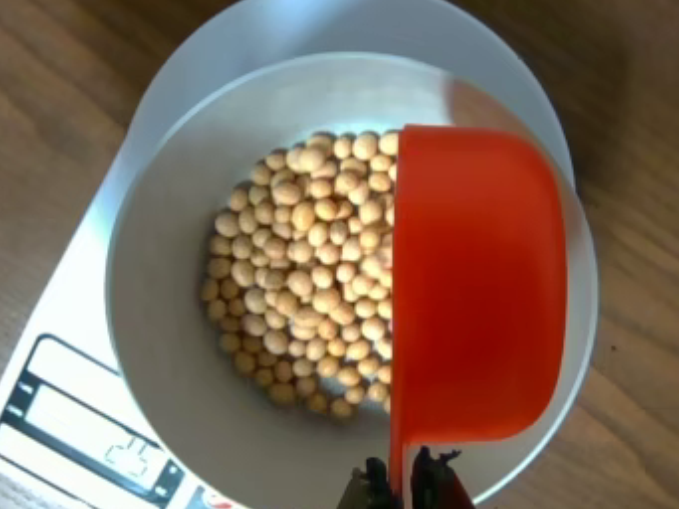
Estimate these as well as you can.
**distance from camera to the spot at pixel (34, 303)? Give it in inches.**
Depth: 9.8 inches.

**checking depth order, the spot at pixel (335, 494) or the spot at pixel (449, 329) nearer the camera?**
Pretty sure it's the spot at pixel (449, 329).

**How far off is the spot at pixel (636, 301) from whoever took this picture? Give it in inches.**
About 9.3 inches from the camera.

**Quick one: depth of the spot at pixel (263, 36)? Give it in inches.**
Maybe 7.7 inches.

